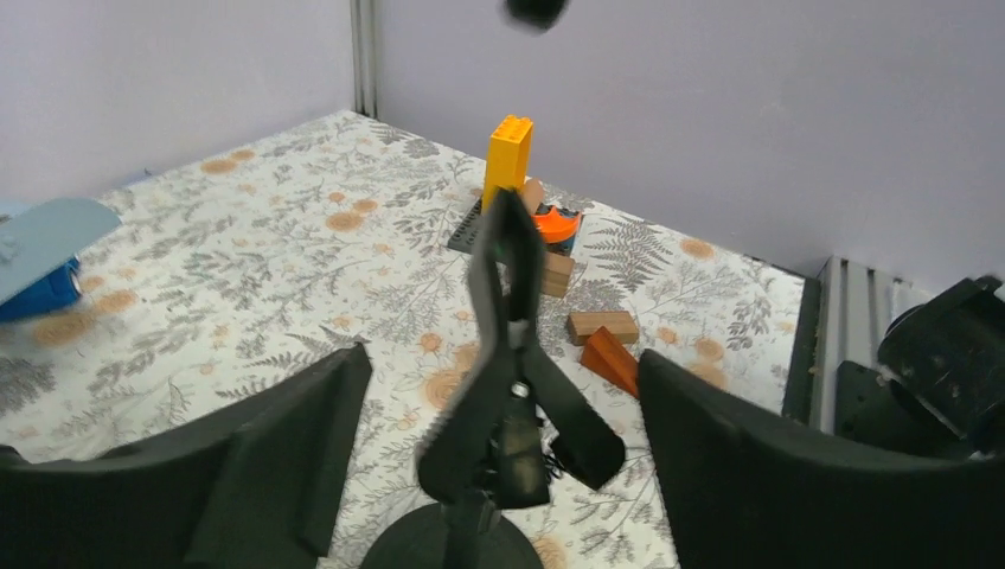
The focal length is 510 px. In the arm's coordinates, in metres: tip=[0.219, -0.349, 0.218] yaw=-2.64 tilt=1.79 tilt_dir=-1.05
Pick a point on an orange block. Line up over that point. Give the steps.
Orange block: at (605, 358)
Spot straight below the gripper: (497, 354)
Gap right in the picture ~ 0.108 m
Gap up in the picture ~ 0.195 m
Picture right, in the arm's axes = (cos(yaw), sin(yaw)) = (cos(-2.64), sin(-2.64)) = (-0.877, -0.481)
Picture up, in the arm's axes = (-sin(yaw), cos(yaw)) = (0.481, -0.877)
Move = gap right * picture right + gap up * picture up = 0.108 * (-0.877, -0.481) + 0.195 * (0.481, -0.877) = (-0.001, -0.223) m
New position = tip + move = (0.219, -0.349) + (-0.001, -0.223) = (0.218, -0.572) m
Length of the move = sqrt((-0.001)**2 + (-0.223)**2) = 0.223 m
Already lined up (within 0.02 m)? 0.223 >= 0.02, so no
